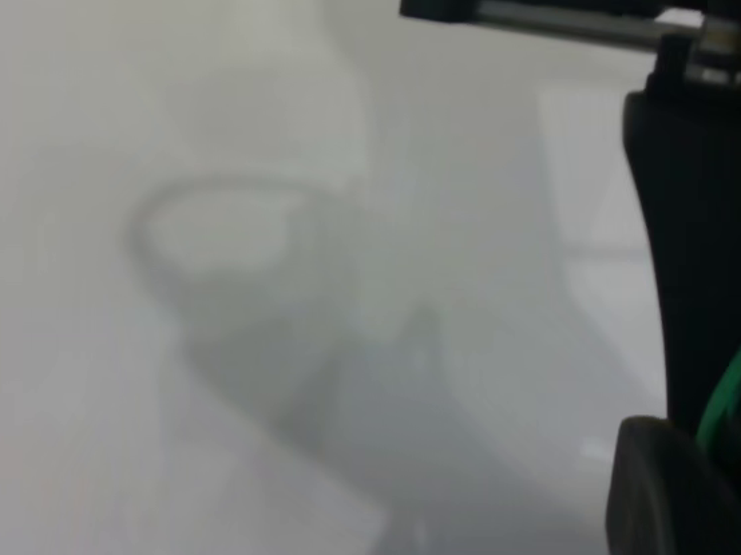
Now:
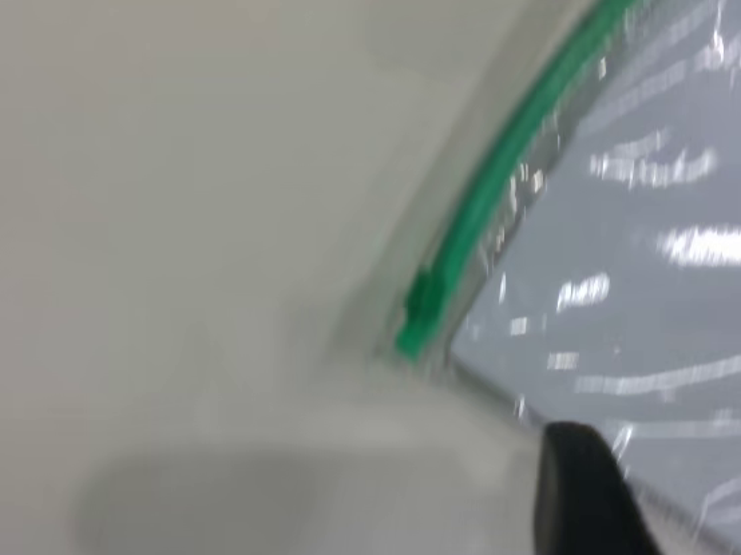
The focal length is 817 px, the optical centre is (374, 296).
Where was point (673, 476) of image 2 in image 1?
out of view
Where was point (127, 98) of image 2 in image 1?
out of view
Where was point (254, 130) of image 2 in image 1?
out of view
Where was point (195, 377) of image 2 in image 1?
out of view
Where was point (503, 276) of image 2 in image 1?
out of view
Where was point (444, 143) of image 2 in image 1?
out of view
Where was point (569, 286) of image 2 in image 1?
out of view
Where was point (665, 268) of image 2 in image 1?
out of view
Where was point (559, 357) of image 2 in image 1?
out of view
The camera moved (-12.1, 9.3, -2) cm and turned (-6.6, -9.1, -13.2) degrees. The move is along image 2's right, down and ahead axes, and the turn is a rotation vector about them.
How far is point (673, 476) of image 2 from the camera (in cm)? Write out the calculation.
Match in image 1: out of view, so can't triangulate
Depth ≈ 22.7 cm
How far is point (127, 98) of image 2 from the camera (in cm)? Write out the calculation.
Match in image 1: out of view, so can't triangulate
Depth ≈ 22.8 cm
